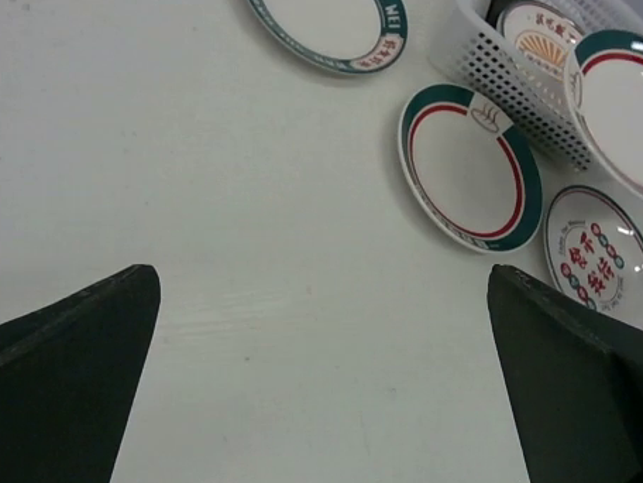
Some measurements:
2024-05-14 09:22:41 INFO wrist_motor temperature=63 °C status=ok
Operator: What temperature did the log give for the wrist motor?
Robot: The log gave the wrist motor's temperature as 63 °C.
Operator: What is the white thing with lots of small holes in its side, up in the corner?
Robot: It is a plastic basket.
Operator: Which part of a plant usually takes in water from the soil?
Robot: The roots
Operator: Estimate the camera's range to the surface at (588, 425).
Robot: I'd estimate 9.1 cm.
Operator: The surface at (162, 352) or the sunburst plate at (543, 41): which one is nearer the camera?
Robot: Going with the surface at (162, 352).
Operator: How far into the scene is the surface at (361, 12), counting from the camera?
Robot: Close to 58.3 cm.
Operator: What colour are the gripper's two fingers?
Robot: The gripper's fingers are black.
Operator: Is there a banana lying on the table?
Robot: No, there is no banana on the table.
